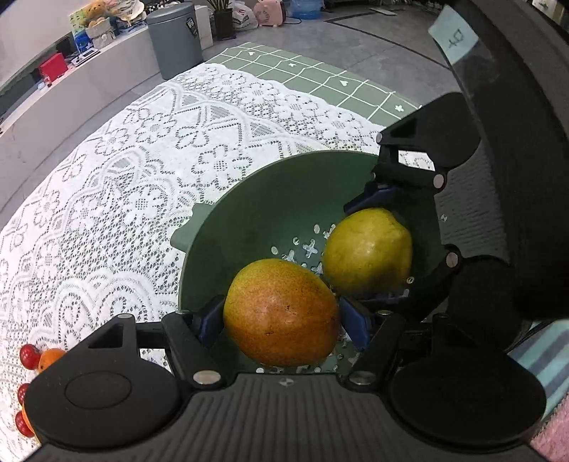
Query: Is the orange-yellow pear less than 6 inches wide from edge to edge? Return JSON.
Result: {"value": true}
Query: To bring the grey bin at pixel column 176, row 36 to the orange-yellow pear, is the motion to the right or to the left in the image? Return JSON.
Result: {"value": "right"}
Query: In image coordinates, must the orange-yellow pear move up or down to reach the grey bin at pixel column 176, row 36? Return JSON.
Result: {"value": "up"}
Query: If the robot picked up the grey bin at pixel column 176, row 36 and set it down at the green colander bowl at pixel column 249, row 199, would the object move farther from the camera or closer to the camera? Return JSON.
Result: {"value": "closer"}
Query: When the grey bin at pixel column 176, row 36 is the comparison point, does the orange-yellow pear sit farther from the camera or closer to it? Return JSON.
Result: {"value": "closer"}
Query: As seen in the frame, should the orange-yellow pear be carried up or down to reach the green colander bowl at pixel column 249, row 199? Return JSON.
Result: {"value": "up"}
